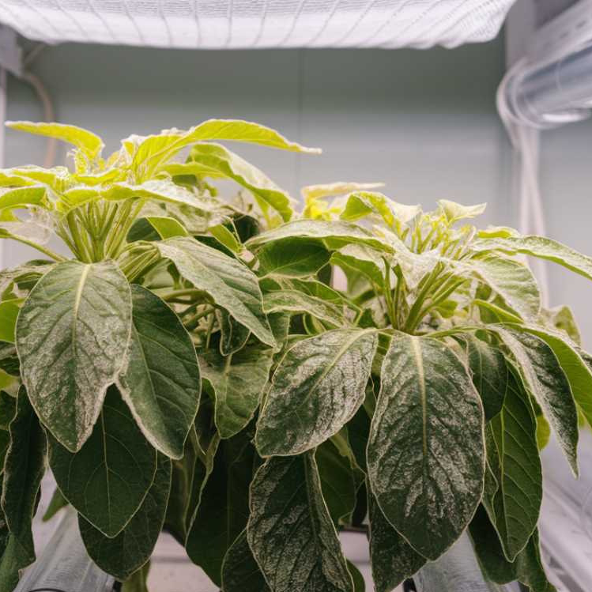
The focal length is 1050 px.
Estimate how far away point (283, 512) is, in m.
0.71
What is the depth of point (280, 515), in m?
0.71
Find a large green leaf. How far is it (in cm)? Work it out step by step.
Position in the image: (426, 443)
Edge pixels: (420, 337), (431, 557)
Size in the image = √((431 − 420)² + (557 − 337)²) = 220 px
Actual size ≈ 14.0 cm
Depth = focal length × actual size / size in the image = 1050 × 14.0 / 220 = 66.8 cm
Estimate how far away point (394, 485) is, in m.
0.66
